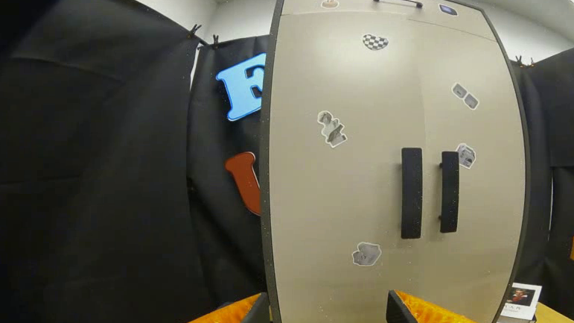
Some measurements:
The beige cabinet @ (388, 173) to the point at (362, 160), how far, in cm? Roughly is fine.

4

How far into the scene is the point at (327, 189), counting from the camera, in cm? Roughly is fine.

34

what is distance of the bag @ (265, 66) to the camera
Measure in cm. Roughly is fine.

no bag visible

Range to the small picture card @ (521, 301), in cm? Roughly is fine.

30

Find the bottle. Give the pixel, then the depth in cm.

no bottle in view

